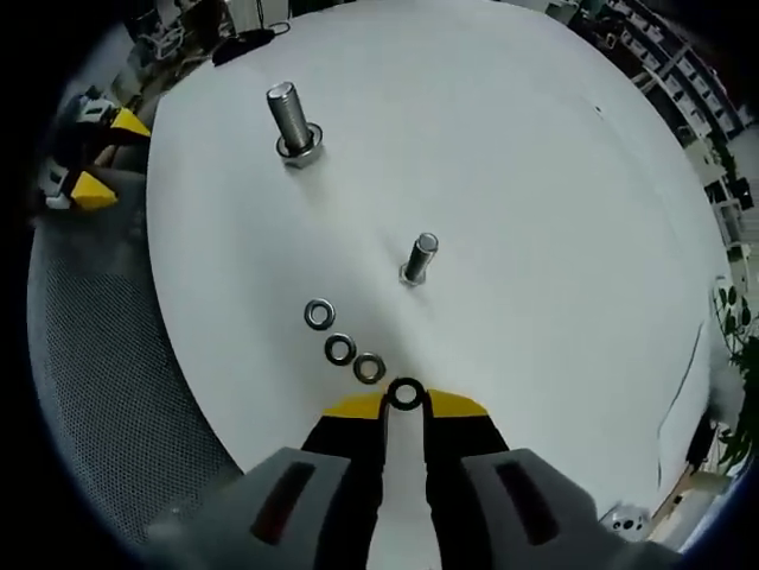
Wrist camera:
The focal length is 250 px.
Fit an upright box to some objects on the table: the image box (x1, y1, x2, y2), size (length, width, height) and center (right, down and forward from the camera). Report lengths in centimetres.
1. silver metal bolt: [400, 233, 439, 286], [1.3, 1.1, 6.0], [1.9, -1.0, 12.6] cm
2. silver metal bolt: [267, 82, 323, 167], [3.4, 3.0, 6.8], [-5.7, -10.3, 13.9] cm

